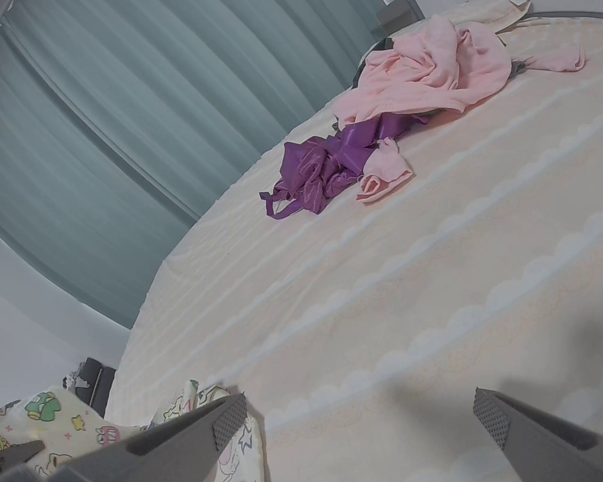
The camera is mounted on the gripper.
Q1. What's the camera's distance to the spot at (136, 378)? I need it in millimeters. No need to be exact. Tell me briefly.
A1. Close to 534 mm.

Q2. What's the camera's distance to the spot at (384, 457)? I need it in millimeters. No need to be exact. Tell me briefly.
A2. Close to 99 mm.

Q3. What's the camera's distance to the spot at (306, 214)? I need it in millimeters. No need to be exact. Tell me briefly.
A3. Close to 370 mm.

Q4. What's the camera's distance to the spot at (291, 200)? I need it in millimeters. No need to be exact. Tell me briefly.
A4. Close to 438 mm.

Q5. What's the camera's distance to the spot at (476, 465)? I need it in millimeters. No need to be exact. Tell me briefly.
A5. Close to 65 mm.

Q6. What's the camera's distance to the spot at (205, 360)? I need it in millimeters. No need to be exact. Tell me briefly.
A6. Close to 311 mm.

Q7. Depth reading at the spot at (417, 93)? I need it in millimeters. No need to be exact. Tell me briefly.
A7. I'd estimate 278 mm.

